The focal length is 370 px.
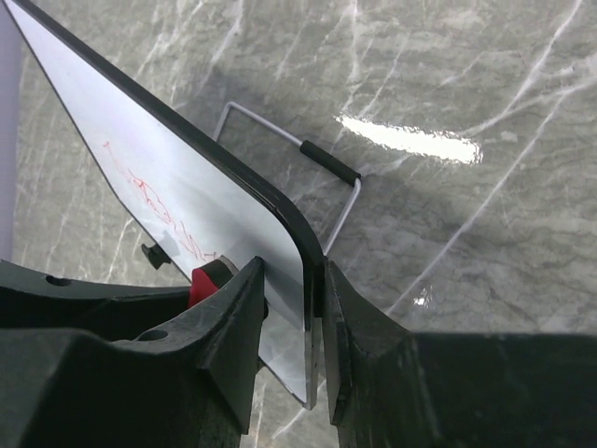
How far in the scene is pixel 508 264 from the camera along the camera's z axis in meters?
0.209

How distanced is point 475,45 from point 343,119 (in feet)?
0.305

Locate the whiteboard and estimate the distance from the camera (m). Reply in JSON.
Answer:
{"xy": [141, 154], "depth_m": 0.180}

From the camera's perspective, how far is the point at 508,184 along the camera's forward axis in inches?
8.15

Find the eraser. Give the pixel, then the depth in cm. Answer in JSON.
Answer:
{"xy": [201, 281], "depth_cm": 17.2}

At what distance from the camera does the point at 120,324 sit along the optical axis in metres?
0.161

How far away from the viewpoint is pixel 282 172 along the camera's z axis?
0.970 feet

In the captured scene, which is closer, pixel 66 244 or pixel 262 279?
pixel 262 279

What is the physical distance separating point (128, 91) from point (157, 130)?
0.066 ft

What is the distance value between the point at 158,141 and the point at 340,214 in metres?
0.146

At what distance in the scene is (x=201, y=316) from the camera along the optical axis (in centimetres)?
8.6

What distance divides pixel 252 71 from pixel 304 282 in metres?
0.239

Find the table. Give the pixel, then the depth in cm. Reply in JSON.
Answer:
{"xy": [466, 65], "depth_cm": 21.6}

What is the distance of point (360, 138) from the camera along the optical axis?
0.841 feet

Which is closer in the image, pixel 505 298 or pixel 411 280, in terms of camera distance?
pixel 505 298

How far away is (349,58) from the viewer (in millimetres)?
258

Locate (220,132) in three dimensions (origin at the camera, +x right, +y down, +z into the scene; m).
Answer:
(-0.078, -0.082, 0.332)

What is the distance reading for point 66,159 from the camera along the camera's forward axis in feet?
1.655

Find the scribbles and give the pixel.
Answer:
(154, 200)

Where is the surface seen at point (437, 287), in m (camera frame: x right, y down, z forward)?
(0.084, 0.042, 0.232)

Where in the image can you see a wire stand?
[326, 163]

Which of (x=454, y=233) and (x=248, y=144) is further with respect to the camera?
(x=248, y=144)
